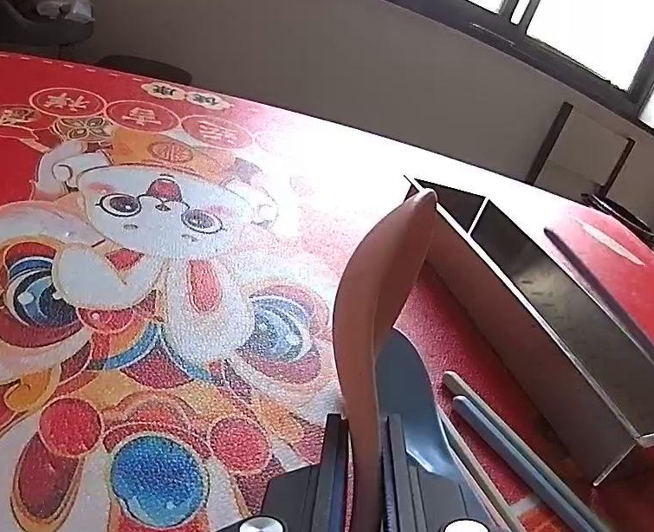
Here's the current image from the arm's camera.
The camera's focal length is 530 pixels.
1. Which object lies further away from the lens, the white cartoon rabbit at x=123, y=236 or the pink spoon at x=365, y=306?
The white cartoon rabbit is farther.
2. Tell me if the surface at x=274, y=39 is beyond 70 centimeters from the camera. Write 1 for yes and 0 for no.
1
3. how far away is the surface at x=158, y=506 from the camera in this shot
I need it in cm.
Around 15.9 centimeters.
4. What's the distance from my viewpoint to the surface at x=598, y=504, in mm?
Close to 225 millimeters.
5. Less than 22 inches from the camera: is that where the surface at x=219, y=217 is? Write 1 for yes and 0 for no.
1
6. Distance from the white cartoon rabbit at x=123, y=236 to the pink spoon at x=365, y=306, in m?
About 0.207 meters.
